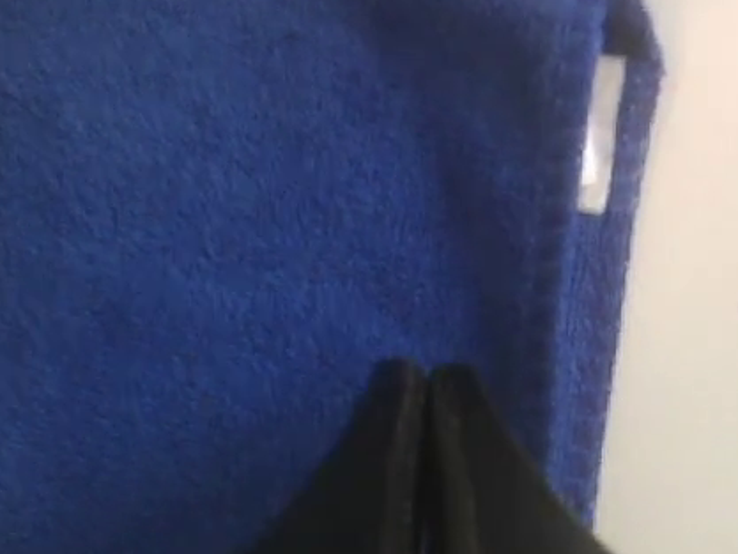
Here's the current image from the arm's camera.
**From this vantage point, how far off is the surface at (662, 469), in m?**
0.145 meters

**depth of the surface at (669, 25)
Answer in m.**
0.141 meters

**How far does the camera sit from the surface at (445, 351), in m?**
0.148 meters

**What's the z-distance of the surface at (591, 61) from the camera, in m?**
0.140 meters

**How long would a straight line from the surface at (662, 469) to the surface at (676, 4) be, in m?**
0.077 meters

